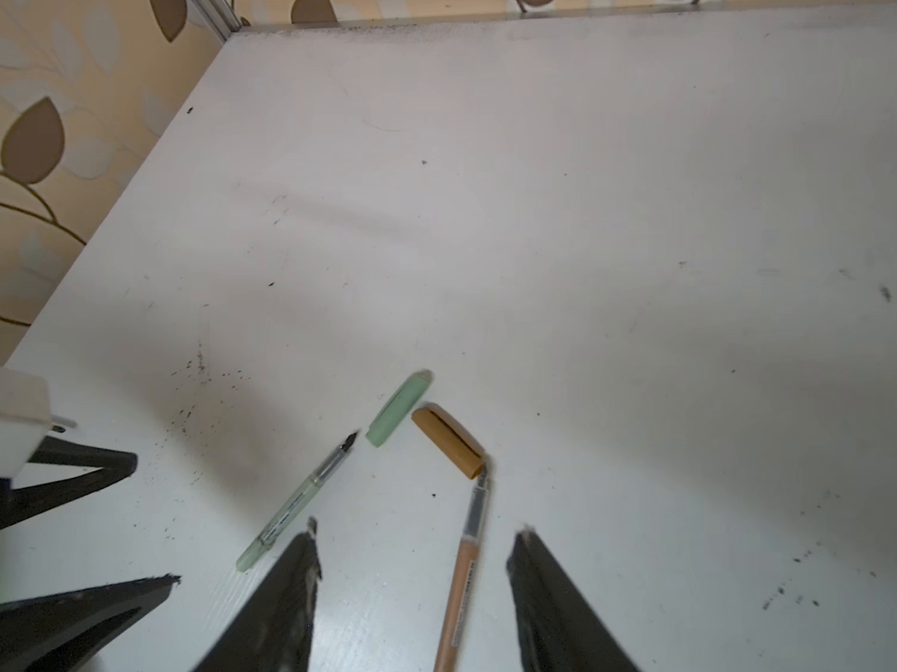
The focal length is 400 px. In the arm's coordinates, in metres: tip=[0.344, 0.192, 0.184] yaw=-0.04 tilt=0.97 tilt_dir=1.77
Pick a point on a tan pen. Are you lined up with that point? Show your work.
Tan pen: pixel (460, 589)
Going straight down, the gripper lands at: (504, 546)
Error right in the image: about -0.027 m
Error up in the image: about -0.021 m
Image right, in the arm's axes = (cos(yaw), sin(yaw)) = (cos(-0.04), sin(-0.04)) = (0.999, -0.040)
Image up, in the arm's axes = (-sin(yaw), cos(yaw)) = (0.040, 0.999)
Move = error right * image right + error up * image up = -0.027 * (0.999, -0.040) + (-0.021) * (0.040, 0.999) = (-0.028, -0.020) m
Goal = tip + move = (0.344, 0.192) + (-0.028, -0.020) = (0.316, 0.172) m
Distance to move = sqrt((-0.028)^2 + (-0.020)^2) = 0.034 m
Lined up (within 0.02 m)? 0.034 >= 0.02, so no
